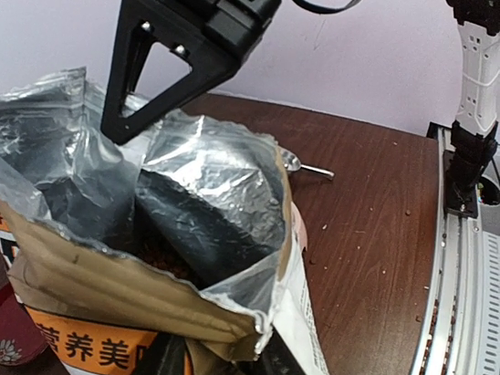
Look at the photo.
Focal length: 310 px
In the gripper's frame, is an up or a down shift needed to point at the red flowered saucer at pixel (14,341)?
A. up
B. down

B

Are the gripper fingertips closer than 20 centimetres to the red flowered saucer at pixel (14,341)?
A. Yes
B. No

B

